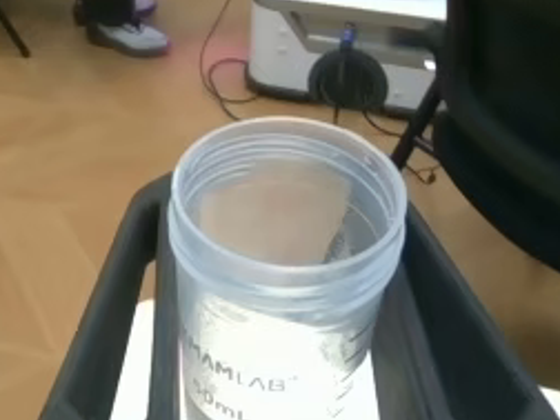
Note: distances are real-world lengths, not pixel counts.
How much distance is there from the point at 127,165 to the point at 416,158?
2.268 ft

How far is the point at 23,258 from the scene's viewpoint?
55.84 inches

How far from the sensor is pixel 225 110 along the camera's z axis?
190.7 centimetres

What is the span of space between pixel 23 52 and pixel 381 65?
1.05 meters

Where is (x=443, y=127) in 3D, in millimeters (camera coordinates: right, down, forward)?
(227, -116, 1046)

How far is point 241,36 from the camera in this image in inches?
88.32

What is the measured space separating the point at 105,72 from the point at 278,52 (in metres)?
0.51

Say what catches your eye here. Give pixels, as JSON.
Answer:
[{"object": "empty clear test tube", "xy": [283, 314]}]

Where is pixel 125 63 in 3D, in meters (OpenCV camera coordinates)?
(-0.455, -0.429, 2.080)

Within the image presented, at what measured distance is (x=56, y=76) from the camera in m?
2.00

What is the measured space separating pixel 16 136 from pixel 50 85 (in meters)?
0.26

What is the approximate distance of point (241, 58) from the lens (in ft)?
6.97

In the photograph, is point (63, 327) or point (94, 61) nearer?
point (63, 327)

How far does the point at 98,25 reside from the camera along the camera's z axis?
2.10 m

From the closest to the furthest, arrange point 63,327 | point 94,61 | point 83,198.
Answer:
point 63,327
point 83,198
point 94,61

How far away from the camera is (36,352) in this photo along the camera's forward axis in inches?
48.56

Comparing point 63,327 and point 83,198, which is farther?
point 83,198

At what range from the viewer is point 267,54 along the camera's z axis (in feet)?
6.28
